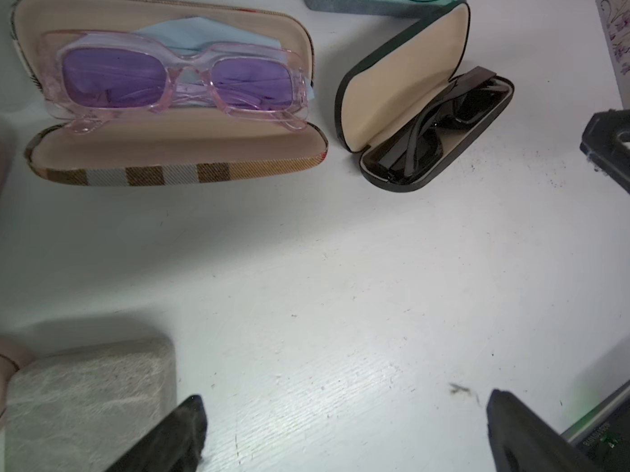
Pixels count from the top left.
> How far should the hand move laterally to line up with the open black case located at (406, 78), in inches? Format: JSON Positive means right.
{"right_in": 1.8}
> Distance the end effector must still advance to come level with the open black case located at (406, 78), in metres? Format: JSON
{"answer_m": 0.218}
